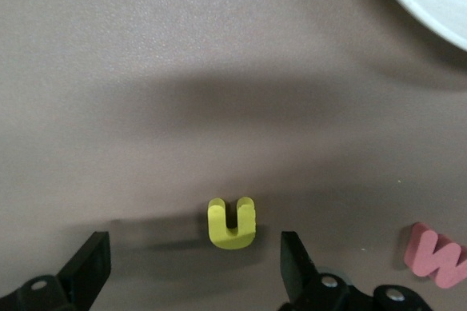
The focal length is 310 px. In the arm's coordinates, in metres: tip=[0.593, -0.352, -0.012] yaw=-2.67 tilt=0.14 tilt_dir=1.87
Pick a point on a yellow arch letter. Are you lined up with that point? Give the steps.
Yellow arch letter: at (231, 239)
Spot straight below the gripper: (195, 239)
Error right in the picture ≈ 0.019 m
Error up in the picture ≈ 0.007 m
Picture right, in the arm's axes = (cos(yaw), sin(yaw)) = (cos(-2.67), sin(-2.67)) = (-0.891, -0.454)
Picture up, in the arm's axes = (-sin(yaw), cos(yaw)) = (0.454, -0.891)
Move = error right × picture right + error up × picture up = 0.019 × (-0.891, -0.454) + 0.007 × (0.454, -0.891) = (-0.014, -0.015) m
Goal = tip + move = (0.593, -0.352) + (-0.014, -0.015) = (0.579, -0.367) m
Distance to move = √((-0.014)² + (-0.015)²) = 0.021 m
Lined up (within 0.02 m)? 0.021 ≥ 0.02, so no
